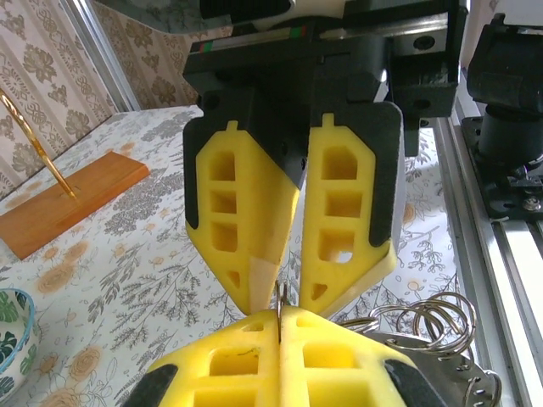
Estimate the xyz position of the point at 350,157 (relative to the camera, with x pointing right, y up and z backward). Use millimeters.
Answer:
(22, 13, -95)

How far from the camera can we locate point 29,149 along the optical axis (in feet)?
2.092

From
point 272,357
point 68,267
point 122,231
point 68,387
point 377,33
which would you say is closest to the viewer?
point 272,357

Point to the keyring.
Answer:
(280,307)

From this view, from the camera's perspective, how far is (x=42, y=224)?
0.457 meters

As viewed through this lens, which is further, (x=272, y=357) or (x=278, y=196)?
(x=278, y=196)

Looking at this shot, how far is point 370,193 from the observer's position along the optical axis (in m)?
0.091

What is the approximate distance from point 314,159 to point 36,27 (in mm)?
803

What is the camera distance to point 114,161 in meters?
0.561

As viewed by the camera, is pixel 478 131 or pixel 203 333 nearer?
pixel 203 333

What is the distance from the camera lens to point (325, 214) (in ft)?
0.317

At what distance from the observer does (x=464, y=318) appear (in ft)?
0.787

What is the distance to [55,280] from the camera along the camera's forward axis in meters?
0.387

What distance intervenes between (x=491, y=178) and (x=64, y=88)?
2.627ft

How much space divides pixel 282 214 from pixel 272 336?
0.218 feet

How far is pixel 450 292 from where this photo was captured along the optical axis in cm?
27.4

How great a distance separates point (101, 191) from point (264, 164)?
0.455 meters

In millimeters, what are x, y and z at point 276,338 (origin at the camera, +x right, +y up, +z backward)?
(0, -30, -73)
